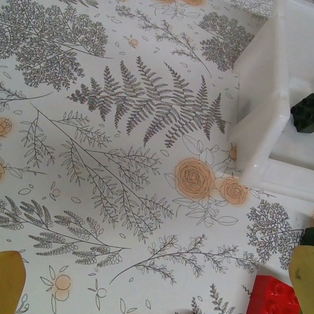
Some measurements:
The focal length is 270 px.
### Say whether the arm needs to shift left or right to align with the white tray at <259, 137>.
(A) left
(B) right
B

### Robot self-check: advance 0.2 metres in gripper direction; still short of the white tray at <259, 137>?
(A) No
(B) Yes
A

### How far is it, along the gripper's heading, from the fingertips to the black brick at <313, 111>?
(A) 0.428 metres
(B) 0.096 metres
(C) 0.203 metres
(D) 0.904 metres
C

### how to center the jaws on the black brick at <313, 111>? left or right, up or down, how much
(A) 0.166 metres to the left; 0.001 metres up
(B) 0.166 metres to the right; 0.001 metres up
B

